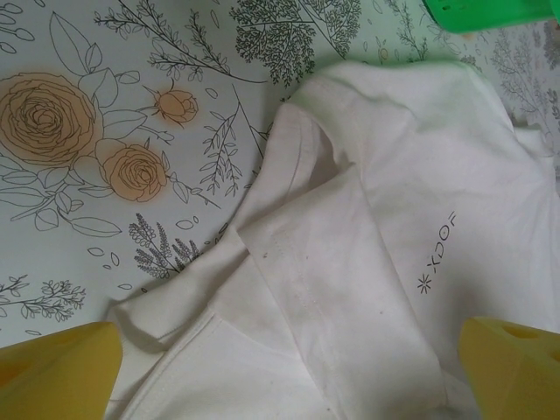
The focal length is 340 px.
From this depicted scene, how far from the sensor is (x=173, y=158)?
0.560 feet

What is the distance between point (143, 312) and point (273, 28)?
0.172 meters

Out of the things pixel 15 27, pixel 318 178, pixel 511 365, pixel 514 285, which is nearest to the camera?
pixel 511 365

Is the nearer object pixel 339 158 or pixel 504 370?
pixel 504 370

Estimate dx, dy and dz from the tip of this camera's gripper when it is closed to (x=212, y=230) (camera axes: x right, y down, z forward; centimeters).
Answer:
(-4.0, -2.4, 9.0)

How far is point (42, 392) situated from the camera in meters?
0.066

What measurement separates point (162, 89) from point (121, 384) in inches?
5.68

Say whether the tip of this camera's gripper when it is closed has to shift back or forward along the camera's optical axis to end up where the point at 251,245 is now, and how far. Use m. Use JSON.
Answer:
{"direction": "forward", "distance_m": 0.102}

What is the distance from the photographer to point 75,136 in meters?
0.147

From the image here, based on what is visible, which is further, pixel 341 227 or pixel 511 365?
pixel 341 227

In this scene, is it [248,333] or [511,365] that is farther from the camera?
[248,333]

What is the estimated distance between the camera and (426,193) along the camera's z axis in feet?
0.934

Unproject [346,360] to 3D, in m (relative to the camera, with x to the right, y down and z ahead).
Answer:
(0.045, 0.106, 0.241)

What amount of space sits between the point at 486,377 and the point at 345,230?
0.139 meters

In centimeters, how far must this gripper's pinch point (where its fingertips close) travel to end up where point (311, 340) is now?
14.1

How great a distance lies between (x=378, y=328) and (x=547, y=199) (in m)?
0.326

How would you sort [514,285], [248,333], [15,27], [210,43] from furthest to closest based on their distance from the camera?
[514,285]
[248,333]
[210,43]
[15,27]

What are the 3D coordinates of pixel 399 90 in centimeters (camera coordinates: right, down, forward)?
(8.9, -9.2, 25.9)

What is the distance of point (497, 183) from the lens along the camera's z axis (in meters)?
0.349

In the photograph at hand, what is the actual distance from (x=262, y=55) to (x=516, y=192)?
0.330m

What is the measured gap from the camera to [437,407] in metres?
0.284

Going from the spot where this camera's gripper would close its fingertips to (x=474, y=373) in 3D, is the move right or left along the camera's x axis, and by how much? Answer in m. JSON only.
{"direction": "right", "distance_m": 0.048}

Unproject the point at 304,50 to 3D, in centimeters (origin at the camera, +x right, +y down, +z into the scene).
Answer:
(1.3, -9.9, 21.0)

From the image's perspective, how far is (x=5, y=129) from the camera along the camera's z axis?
0.442ft

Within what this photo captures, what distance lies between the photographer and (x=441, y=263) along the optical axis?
0.301m

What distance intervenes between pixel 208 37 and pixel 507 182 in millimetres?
337

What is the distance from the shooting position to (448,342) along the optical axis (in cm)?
31.4
